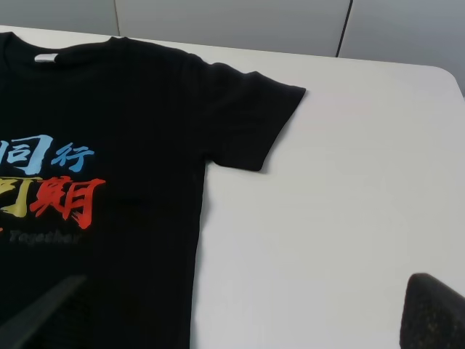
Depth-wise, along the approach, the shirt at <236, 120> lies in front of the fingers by 44 cm.
